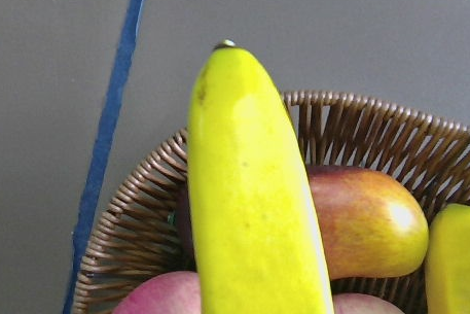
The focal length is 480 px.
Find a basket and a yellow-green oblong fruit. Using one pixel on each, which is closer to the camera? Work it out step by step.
Basket: pixel (446, 161), depth: about 23.5 cm
Yellow-green oblong fruit: pixel (261, 269), depth: about 11.6 cm
Depths: 11.6 < 23.5
Answer: yellow-green oblong fruit
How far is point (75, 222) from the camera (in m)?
0.28
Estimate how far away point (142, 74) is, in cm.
27.0
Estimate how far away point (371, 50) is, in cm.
26.4
